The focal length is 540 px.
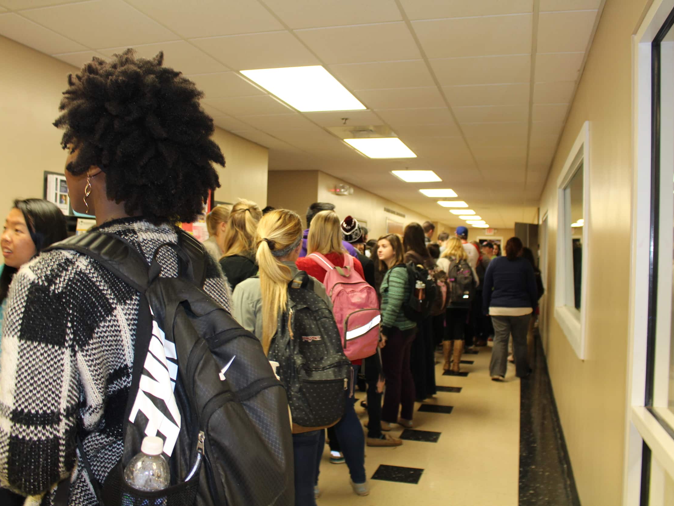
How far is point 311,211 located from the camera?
3.48 metres

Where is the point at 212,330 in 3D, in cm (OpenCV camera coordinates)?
(-20, 13, 87)

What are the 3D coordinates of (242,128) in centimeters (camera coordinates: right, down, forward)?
(-98, -130, 560)

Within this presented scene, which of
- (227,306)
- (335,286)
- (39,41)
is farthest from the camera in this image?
(39,41)

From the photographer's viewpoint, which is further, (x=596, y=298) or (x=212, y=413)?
(x=596, y=298)

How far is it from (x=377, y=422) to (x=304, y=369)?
5.89ft

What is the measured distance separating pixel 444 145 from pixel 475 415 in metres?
3.21

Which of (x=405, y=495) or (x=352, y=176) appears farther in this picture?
(x=352, y=176)

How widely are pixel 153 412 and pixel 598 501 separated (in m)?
1.98

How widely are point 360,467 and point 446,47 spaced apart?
2450 millimetres

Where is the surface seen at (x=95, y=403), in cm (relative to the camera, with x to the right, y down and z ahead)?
(-37, 23, 82)

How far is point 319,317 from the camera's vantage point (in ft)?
6.58

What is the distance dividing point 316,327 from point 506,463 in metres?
2.04

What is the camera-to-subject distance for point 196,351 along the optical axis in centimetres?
82

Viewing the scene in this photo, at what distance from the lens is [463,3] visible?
2621 mm

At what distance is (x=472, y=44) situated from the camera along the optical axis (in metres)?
3.16

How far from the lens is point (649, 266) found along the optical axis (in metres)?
1.50

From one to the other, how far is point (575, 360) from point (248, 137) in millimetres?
4204

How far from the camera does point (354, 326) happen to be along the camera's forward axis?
2.62m

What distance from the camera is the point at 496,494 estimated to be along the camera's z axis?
114 inches

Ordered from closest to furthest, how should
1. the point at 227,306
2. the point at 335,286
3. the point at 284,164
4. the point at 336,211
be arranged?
1. the point at 227,306
2. the point at 335,286
3. the point at 284,164
4. the point at 336,211

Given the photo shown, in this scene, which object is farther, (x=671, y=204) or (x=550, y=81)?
(x=550, y=81)

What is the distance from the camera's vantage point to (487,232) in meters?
25.9
